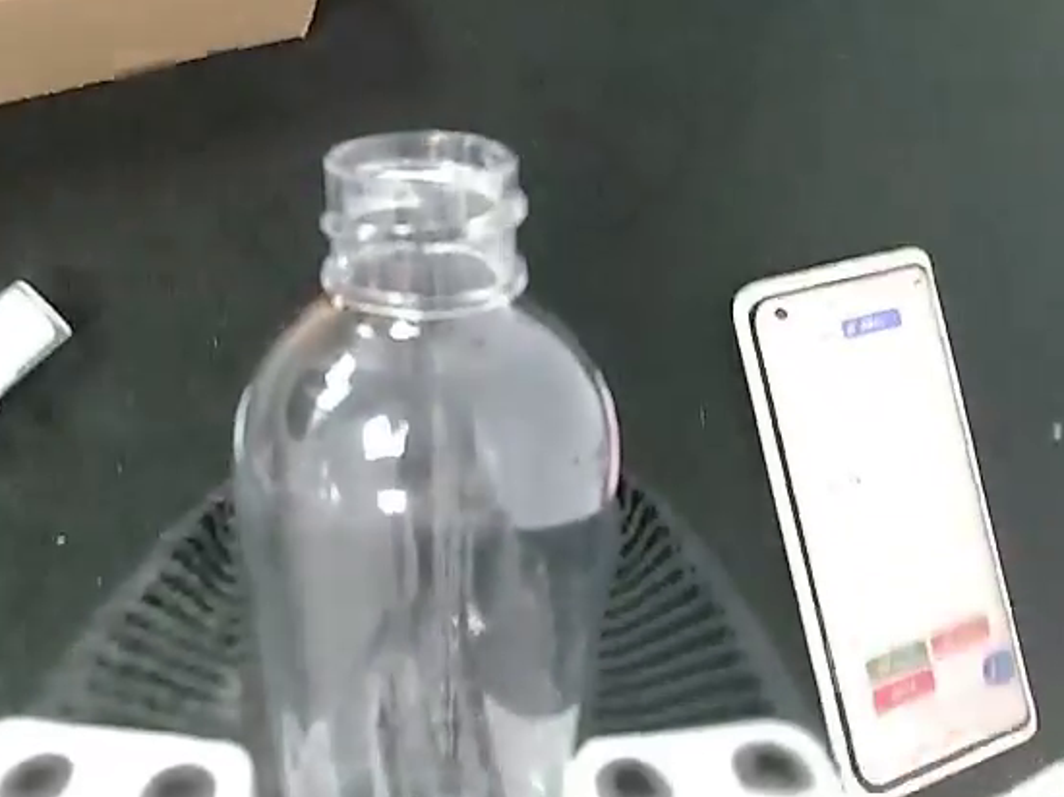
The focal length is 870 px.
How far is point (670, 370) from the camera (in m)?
0.267
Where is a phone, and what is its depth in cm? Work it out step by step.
Pixel: (844, 345)
Opposite edges: (824, 265), (944, 776)
Size in pixels = √((944 − 824)² + (776 − 265)²) = 525 px
Physical size ≈ 16.8 cm
Depth = focal length × physical size / size in pixels = 870 × 16.8 / 525 = 27.8 cm
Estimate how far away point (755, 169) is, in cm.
28.2
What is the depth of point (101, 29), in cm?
20.3
